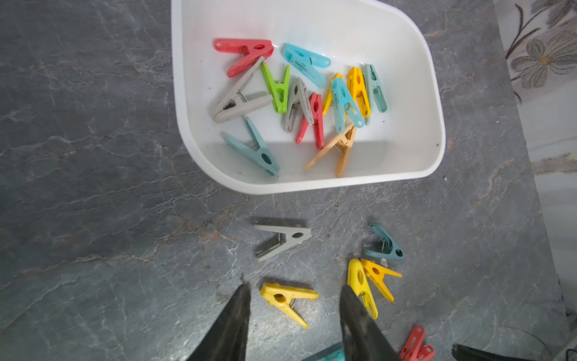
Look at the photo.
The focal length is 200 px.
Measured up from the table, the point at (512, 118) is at 0.000 m.
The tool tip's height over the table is 0.096 m.
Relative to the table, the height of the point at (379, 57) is 0.028 m.
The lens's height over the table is 0.190 m.
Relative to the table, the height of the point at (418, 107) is 0.050 m.
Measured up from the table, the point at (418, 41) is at 0.064 m.
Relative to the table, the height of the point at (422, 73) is 0.060 m.
